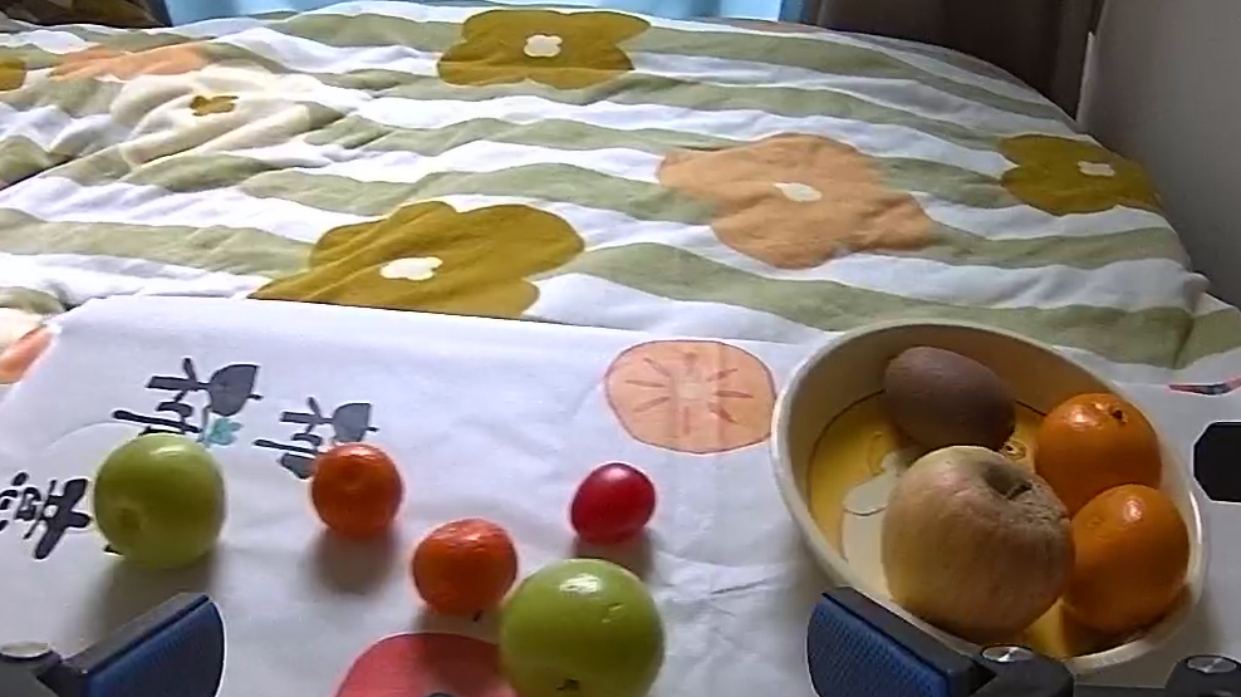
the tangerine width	0.038 m
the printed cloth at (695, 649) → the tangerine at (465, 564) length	0.089 m
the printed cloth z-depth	0.325 m
